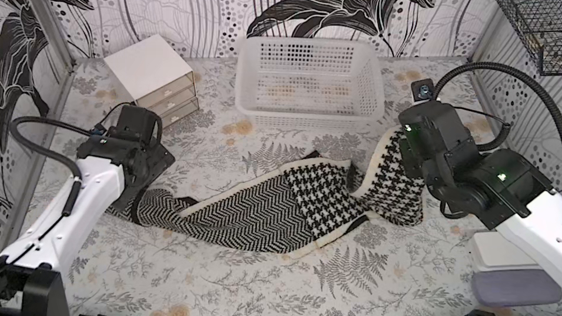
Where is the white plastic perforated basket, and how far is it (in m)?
(284, 83), 1.172 m
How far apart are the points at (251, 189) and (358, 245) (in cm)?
25.5
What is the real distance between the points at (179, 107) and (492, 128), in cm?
80.1
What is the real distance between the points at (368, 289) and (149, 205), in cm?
47.1
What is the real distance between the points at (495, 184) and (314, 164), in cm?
53.1
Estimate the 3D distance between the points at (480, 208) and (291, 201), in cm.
51.3
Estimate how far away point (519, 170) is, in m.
0.484
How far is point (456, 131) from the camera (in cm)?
52.8
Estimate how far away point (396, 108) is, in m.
1.119
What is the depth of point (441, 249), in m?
0.885
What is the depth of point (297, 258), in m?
0.874
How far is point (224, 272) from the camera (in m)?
0.863
